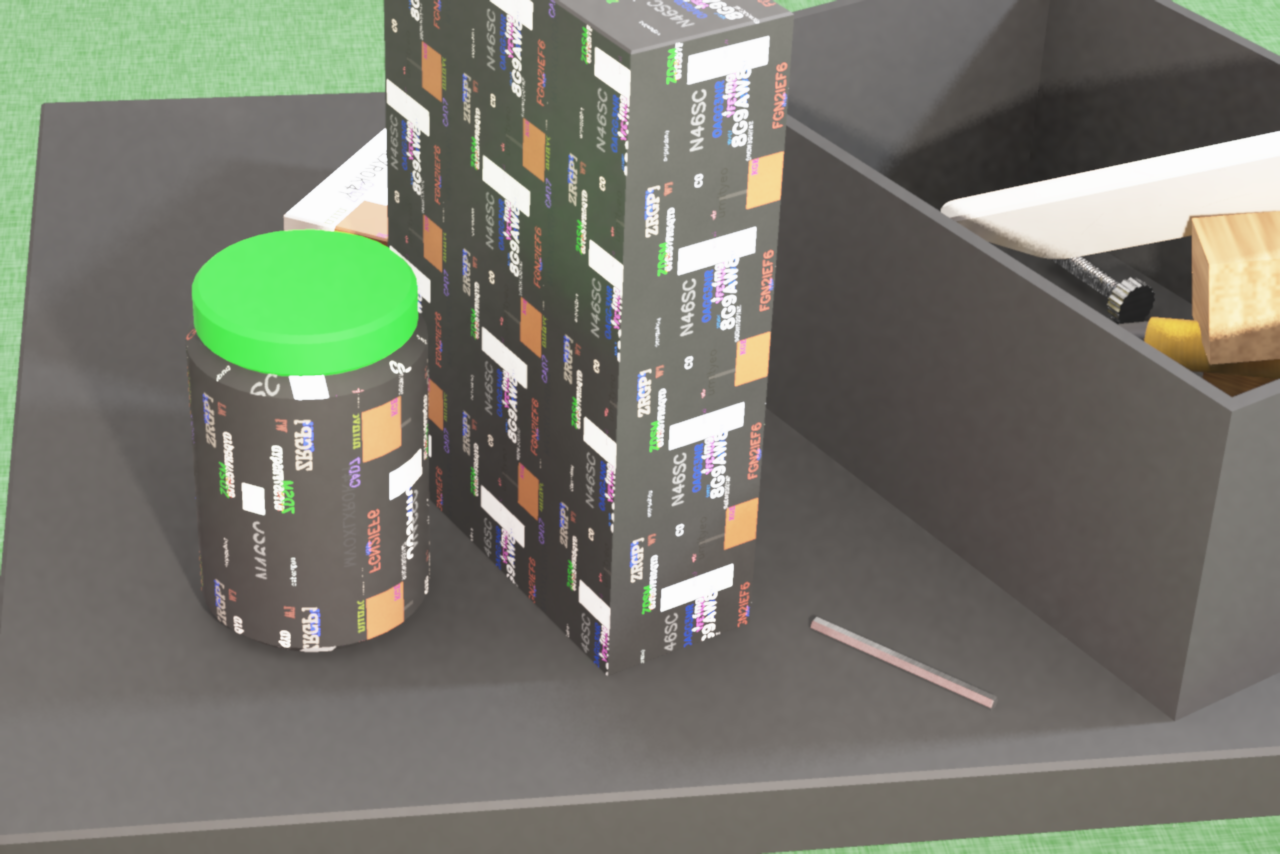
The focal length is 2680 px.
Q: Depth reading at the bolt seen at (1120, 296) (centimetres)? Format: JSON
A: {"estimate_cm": 107.2}
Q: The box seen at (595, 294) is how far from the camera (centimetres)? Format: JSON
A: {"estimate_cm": 81.8}
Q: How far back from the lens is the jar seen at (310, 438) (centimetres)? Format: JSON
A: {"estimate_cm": 83.7}
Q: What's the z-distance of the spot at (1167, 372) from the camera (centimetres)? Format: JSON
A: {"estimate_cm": 82.9}
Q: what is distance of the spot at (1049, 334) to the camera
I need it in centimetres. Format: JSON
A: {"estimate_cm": 87.2}
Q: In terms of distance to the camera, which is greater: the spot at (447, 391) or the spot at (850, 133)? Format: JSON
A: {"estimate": "spot at (850, 133)"}
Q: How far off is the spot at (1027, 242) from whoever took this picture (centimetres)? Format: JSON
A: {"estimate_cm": 100.6}
